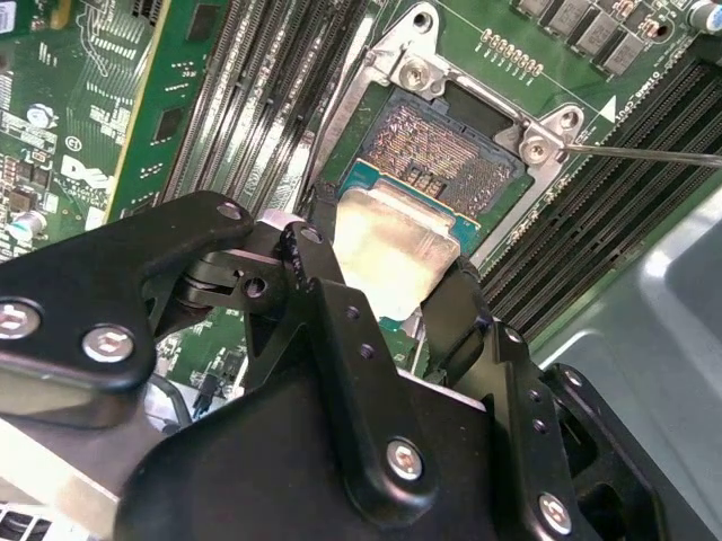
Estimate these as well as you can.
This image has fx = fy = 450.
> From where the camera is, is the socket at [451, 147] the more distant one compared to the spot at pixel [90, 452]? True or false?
True.
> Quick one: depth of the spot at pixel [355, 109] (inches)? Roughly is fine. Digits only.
6
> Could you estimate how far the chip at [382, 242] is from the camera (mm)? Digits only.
141
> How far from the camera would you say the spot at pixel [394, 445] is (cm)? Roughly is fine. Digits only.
6
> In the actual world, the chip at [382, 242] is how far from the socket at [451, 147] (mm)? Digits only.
39
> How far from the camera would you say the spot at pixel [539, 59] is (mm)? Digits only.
132
